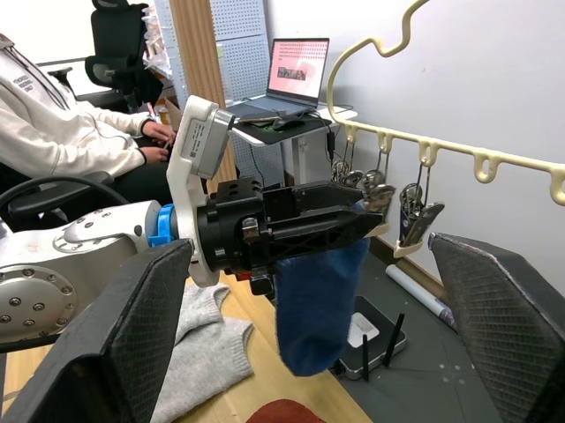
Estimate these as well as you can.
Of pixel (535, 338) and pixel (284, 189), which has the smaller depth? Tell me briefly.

Pixel (535, 338), it seems.

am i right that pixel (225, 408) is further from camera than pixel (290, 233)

yes

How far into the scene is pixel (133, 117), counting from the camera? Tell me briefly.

108.6 cm, roughly.

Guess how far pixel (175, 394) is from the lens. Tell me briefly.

Looks like 33.0 cm.

